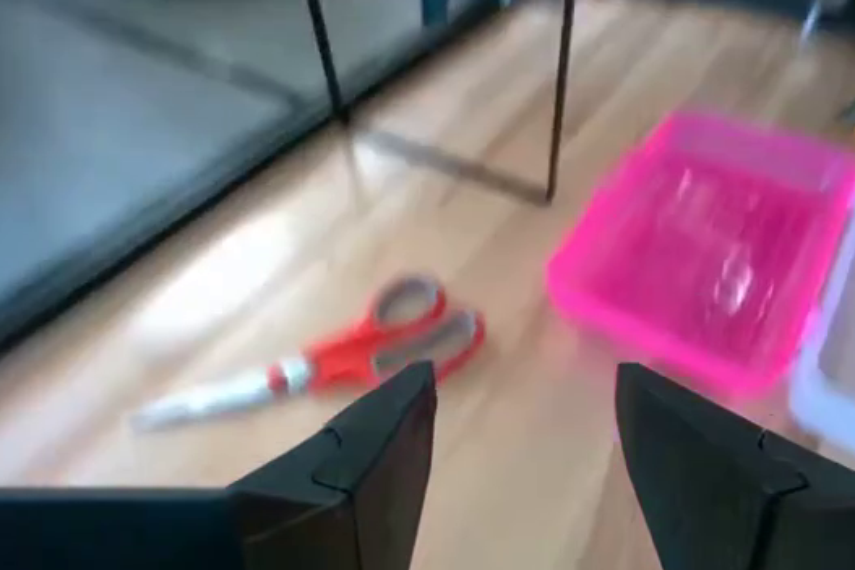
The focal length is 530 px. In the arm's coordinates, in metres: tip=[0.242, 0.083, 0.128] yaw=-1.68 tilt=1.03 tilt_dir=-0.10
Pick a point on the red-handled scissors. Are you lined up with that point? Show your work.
Red-handled scissors: at (409, 330)
Where the gripper would land if lowered straight down: (516, 563)
Error right in the picture ≈ -0.057 m
Error up in the picture ≈ 0.120 m
Picture right, in the arm's axes = (cos(yaw), sin(yaw)) = (cos(-1.68), sin(-1.68)) = (-0.109, -0.994)
Picture up, in the arm's axes = (-sin(yaw), cos(yaw)) = (0.994, -0.109)
Move = error right * picture right + error up * picture up = -0.057 * (-0.109, -0.994) + 0.120 * (0.994, -0.109) = (0.125, 0.044) m
Target = tip + move = (0.242, 0.083) + (0.125, 0.044) = (0.367, 0.127) m
Distance to move = sqrt(0.125^2 + 0.044^2) = 0.133 m
Lined up (within 0.02 m)? 0.133 >= 0.02, so no
